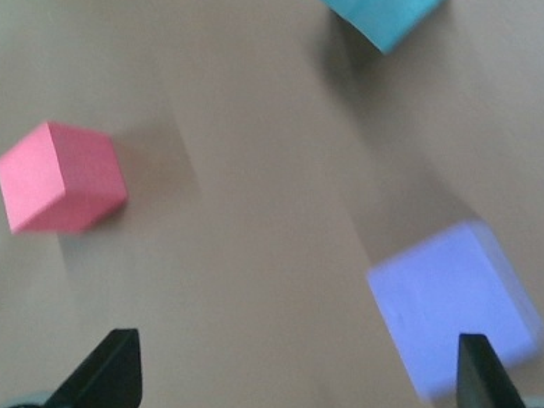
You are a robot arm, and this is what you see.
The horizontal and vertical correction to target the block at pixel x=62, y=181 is 17.6 cm left and 1.3 cm up.
